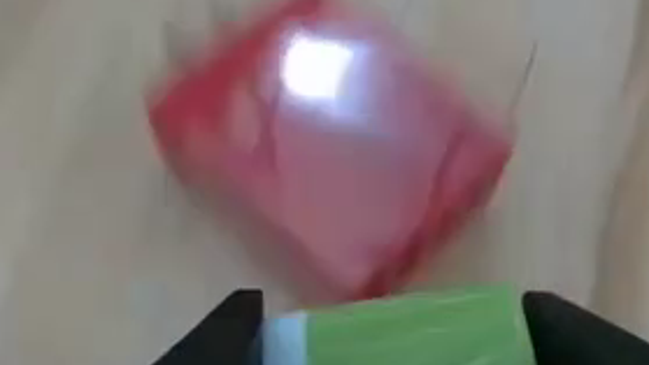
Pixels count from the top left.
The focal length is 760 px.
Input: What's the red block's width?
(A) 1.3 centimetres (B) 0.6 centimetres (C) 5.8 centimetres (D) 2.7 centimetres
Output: (C)
